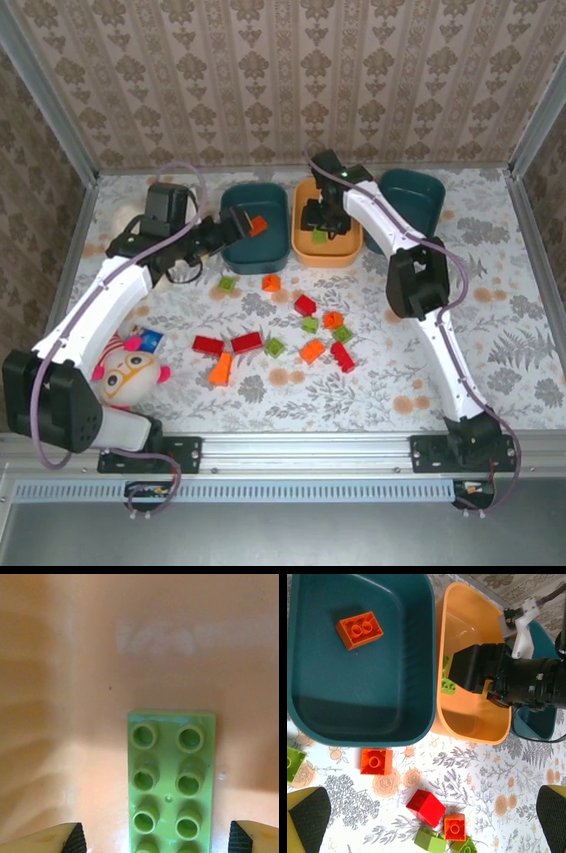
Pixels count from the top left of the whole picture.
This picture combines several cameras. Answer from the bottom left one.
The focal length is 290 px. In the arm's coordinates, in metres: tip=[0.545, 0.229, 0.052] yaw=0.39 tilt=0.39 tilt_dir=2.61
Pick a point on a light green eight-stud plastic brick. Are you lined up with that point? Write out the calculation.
Light green eight-stud plastic brick: pixel (171, 793)
Where the gripper would land: (166, 815)
Offset right in the image ≈ 0.002 m
Offset up in the image ≈ 0.009 m
Image right, in the arm's axes = (cos(yaw), sin(yaw)) = (cos(0.39), sin(0.39)) = (0.925, 0.380)
Image up, in the arm's axes = (-sin(yaw), cos(yaw)) = (-0.380, 0.925)
Move = offset right * image right + offset up * image up = 0.002 * (0.925, 0.380) + 0.009 * (-0.380, 0.925) = (-0.002, 0.009) m
New position = tip + move = (0.545, 0.229) + (-0.002, 0.009) = (0.543, 0.238) m
Length of the move = sqrt((-0.002)^2 + 0.009^2) = 0.009 m
Lined up (within 0.02 m)? 0.009 < 0.02, so yes
